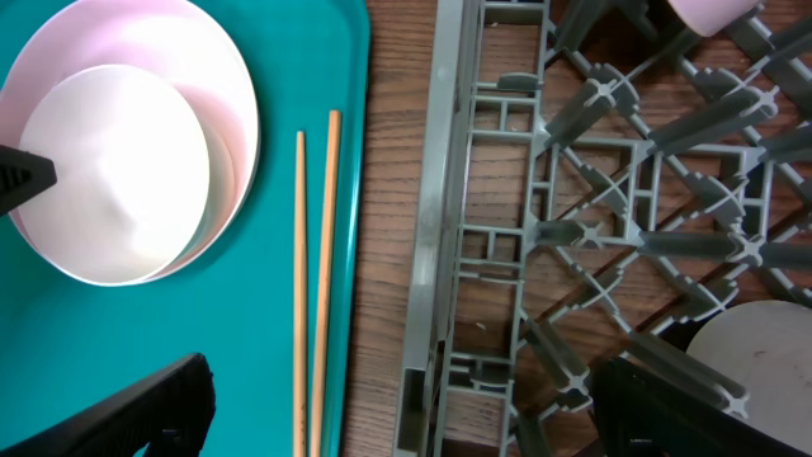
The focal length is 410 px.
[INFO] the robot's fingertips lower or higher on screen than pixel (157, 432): Higher
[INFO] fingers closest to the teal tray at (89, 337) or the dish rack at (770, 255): The dish rack
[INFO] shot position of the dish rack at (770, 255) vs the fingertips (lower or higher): Higher
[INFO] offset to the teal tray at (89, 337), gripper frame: 21.3 cm left; 11.2 cm down; 14.7 cm forward
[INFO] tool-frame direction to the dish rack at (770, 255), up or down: Down
